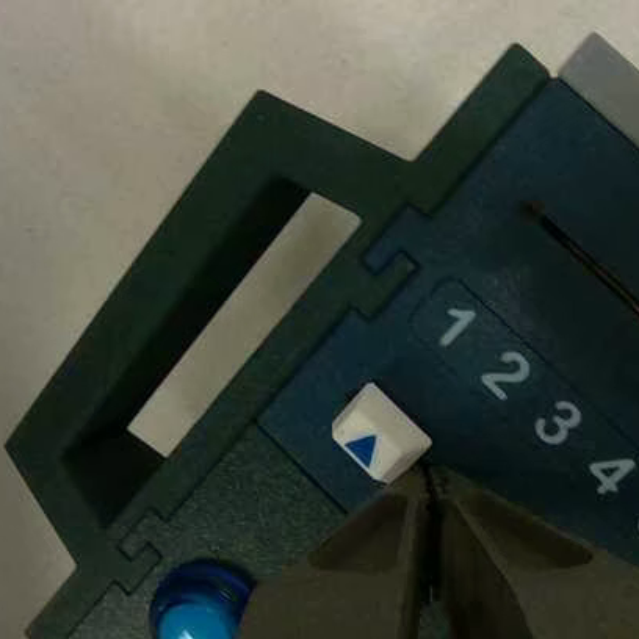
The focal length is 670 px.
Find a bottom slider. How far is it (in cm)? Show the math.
Position in the image: (381, 434)
Opposite edges: (353, 460), (403, 410)
Span in pixels = sqrt((403 - 353)^2 + (460 - 410)^2) = 71 px
Real span: about 1.5 cm
Distance from the camera = focal length * real span / span in pixels = 670 * 1.5 / 71 = 14.2 cm
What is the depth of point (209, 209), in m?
0.151
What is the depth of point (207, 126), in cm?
23.7
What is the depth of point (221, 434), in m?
0.159
